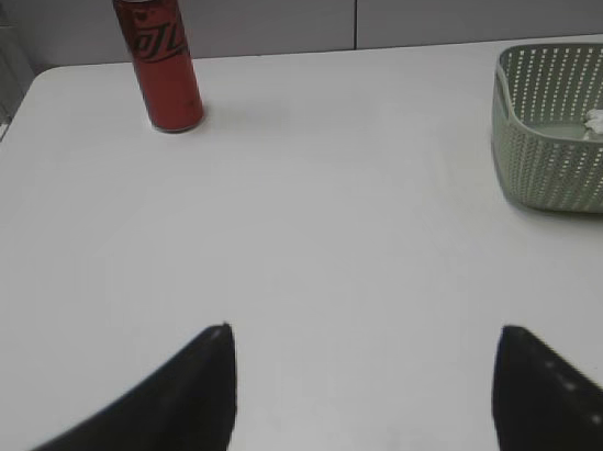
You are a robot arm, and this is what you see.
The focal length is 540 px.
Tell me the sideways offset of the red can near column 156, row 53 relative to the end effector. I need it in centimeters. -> 17.8 centimeters left
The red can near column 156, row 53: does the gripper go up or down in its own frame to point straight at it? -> up
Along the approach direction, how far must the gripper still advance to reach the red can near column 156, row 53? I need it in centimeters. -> 40.2 centimeters
